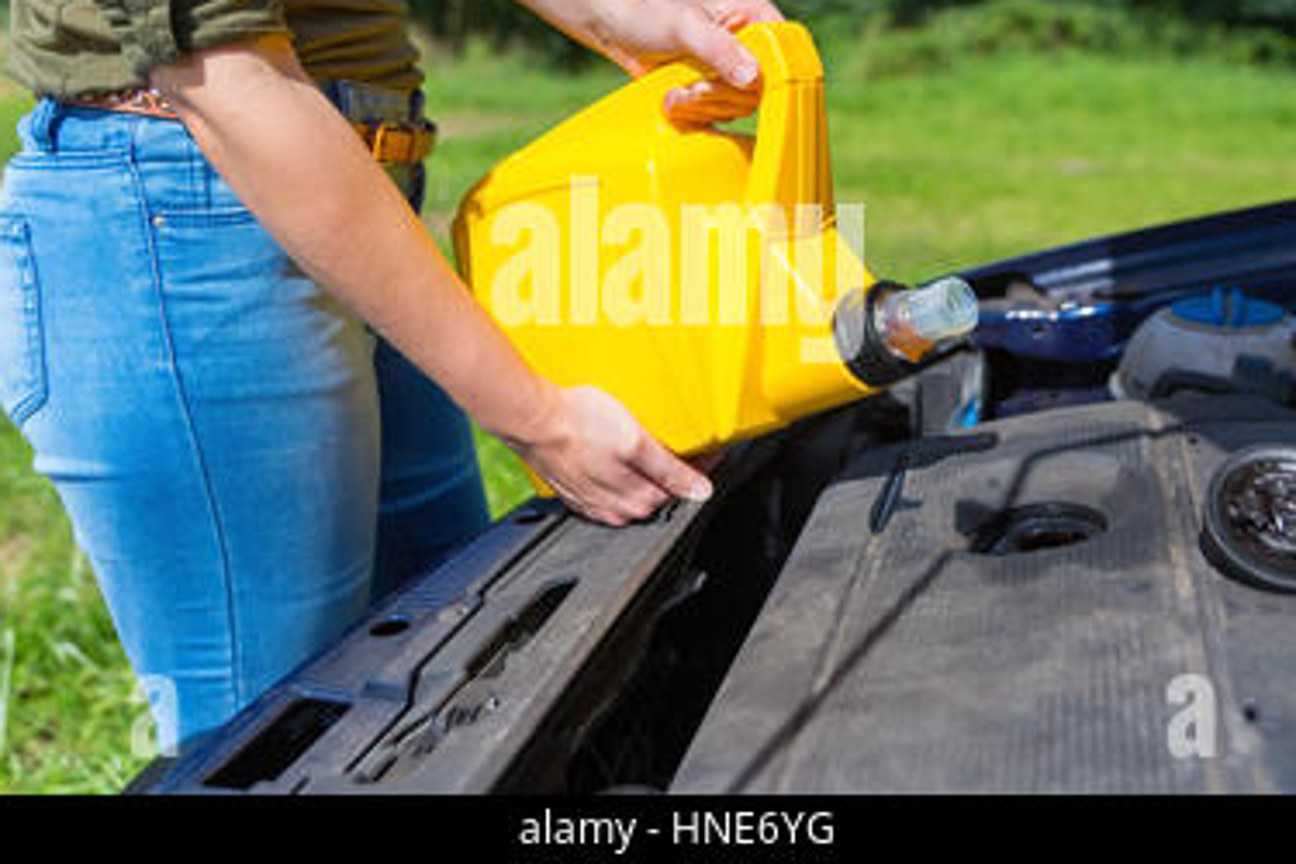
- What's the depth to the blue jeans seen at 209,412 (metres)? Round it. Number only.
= 1.21
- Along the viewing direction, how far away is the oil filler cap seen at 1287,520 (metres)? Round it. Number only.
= 1.13
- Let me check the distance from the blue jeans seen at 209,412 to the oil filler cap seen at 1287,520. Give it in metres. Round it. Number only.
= 0.60
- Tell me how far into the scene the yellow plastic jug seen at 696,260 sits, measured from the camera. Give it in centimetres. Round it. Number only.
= 124
